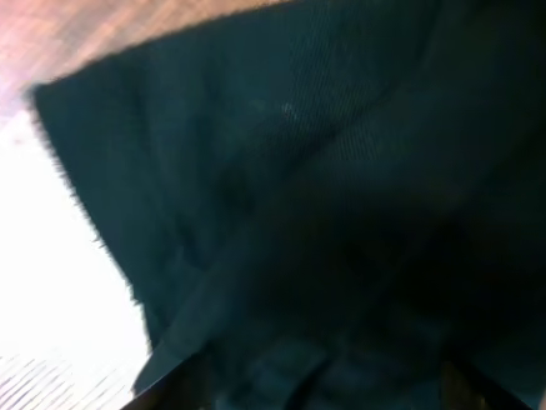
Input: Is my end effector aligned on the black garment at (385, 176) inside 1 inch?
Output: Nope
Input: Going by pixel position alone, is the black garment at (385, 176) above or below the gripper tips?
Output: Above
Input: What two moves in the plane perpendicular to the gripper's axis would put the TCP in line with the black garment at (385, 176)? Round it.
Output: 0.01 metres to the right; 0.04 metres up
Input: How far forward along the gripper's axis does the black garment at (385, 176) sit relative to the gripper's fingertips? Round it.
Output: ~0.03 metres
